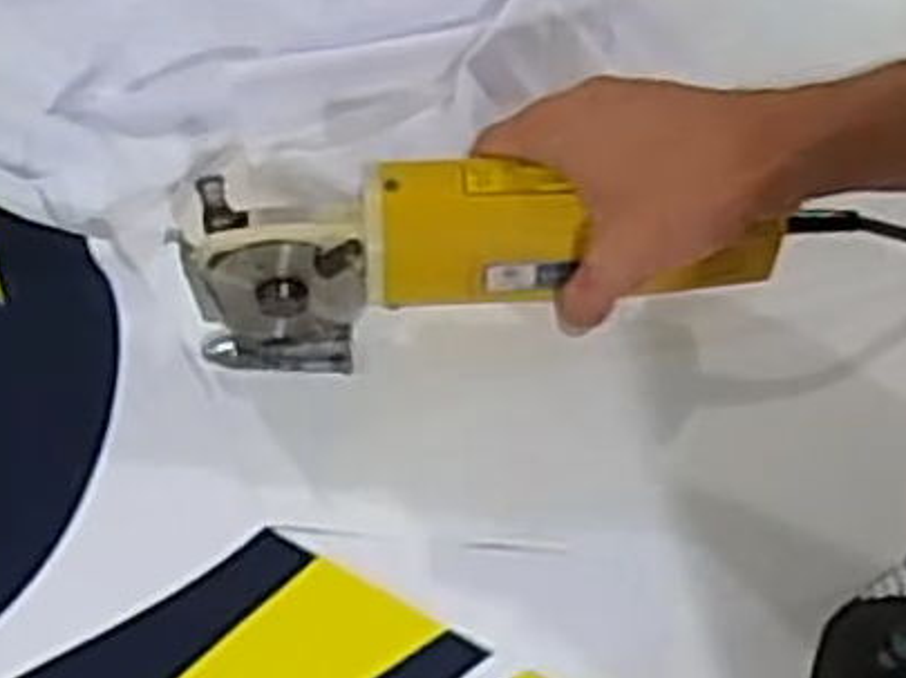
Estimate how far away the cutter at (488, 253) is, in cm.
60.5
